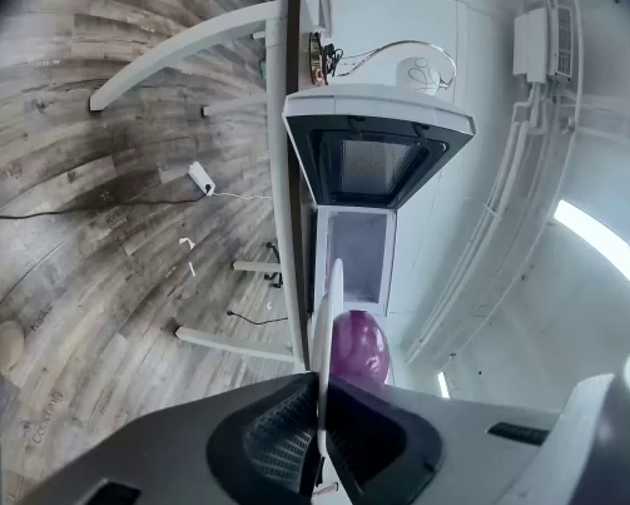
point (264, 291) depth from viewpoint	7.1 ft
line length point (420, 208) to point (264, 291)	7.6 ft
viewer distance to point (182, 163)	2.9 ft
measured depth of point (201, 243)	3.6 ft
measured depth of point (471, 364)	8.4 ft
shallower of point (428, 147) and point (241, 237)	Point (428, 147)
camera-to-point (420, 208) distance	7.9 ft
